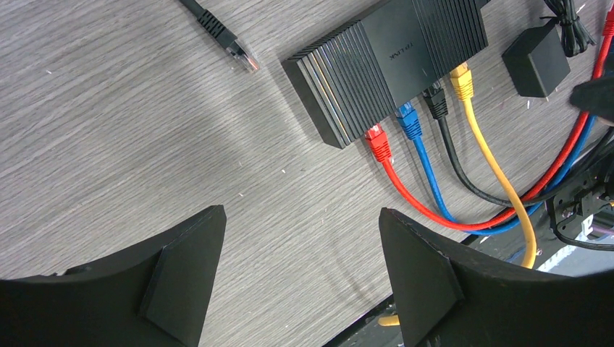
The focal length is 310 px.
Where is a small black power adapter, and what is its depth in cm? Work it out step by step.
Location: (533, 57)
Edge pixels: (525, 30), (550, 92)
Span in the image = sqrt((550 - 525)^2 + (92 - 30)^2) = 67 px
Real span: about 5.8 cm
Depth = focal length * real span / span in the image = 310 * 5.8 / 67 = 26.8 cm
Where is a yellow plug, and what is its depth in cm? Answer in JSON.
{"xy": [461, 79], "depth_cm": 24.2}
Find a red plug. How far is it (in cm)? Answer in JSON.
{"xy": [376, 136], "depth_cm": 22.9}
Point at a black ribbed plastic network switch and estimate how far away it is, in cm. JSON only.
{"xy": [359, 72], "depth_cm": 20.0}
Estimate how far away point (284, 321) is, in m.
0.269
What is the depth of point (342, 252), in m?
0.271
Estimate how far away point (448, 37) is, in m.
0.217
